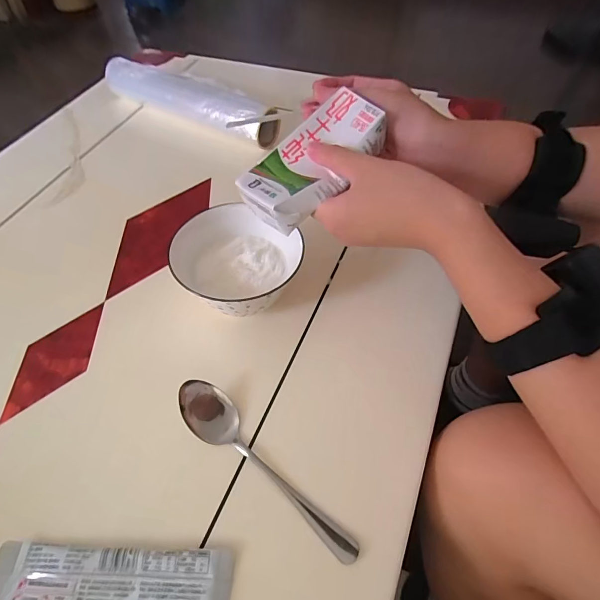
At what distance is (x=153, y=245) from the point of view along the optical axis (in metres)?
0.414

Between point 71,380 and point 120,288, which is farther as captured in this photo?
point 120,288

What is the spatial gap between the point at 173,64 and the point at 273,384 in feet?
2.124

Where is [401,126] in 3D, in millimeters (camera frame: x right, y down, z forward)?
(77, -135, 311)

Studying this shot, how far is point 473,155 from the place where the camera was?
0.310 metres

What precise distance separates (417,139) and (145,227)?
0.981 ft

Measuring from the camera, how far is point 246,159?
1.723ft

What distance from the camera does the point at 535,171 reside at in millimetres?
318

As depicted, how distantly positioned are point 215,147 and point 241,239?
22.6 cm

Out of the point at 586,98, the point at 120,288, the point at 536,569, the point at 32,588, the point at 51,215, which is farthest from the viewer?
the point at 586,98

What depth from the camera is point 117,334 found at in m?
0.347

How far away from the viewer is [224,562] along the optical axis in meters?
0.240

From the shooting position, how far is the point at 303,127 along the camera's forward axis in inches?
12.60

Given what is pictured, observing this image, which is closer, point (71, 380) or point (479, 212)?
point (479, 212)

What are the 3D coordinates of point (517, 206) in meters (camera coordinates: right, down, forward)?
(0.176, -0.075, 0.331)

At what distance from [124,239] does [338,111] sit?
0.268 metres

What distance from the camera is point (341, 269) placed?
0.391 m

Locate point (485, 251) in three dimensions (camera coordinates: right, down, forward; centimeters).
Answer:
(11.7, -3.0, 25.3)

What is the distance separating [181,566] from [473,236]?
28.5 centimetres

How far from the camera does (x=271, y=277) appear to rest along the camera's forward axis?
1.142 feet

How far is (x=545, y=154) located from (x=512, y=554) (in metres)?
0.290

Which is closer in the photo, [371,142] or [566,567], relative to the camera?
[566,567]

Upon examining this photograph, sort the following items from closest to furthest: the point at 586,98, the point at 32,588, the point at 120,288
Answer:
the point at 32,588
the point at 120,288
the point at 586,98
